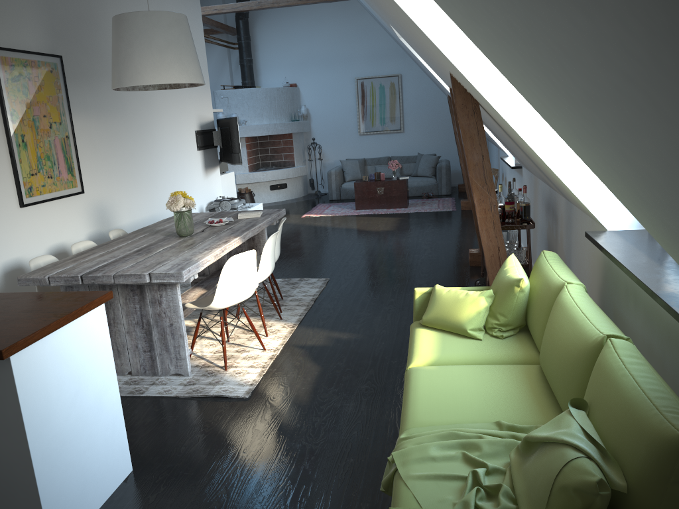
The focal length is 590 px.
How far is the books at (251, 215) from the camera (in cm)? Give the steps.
Endpoints: (237, 215), (262, 213)
True span ≈ 23.0 cm
Span in pixels = sqrt((262 - 237)^2 + (215 - 213)^2) = 25 px
Depth = focal length * true span / span in pixels = 590 * 23.0 / 25 = 542.8 cm
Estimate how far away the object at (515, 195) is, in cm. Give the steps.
Endpoints: (514, 178), (515, 218)
True span ≈ 33.7 cm
Span in pixels = sqrt((515 - 514)^2 + (218 - 178)^2) = 40 px
Depth = focal length * true span / span in pixels = 590 * 33.7 / 40 = 497.1 cm
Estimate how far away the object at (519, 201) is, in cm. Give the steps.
Endpoints: (519, 188), (519, 220)
True span ≈ 25.9 cm
Span in pixels = 220 - 188 = 32 px
Depth = focal length * true span / span in pixels = 590 * 25.9 / 32 = 477.5 cm
